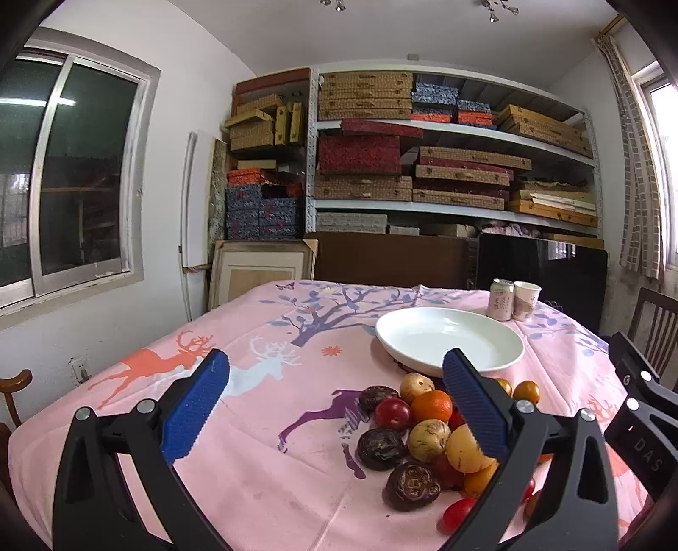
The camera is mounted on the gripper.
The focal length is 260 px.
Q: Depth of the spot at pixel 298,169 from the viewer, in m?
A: ~1.892 metres
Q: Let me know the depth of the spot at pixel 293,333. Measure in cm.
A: ~45.9 centimetres
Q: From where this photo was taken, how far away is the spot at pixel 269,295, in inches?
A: ~26.8 inches
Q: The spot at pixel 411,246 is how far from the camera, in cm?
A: ~131.0 centimetres
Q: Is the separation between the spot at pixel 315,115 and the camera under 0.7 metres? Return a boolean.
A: false
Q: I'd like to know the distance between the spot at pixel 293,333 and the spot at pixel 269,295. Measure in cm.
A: ~25.0 centimetres
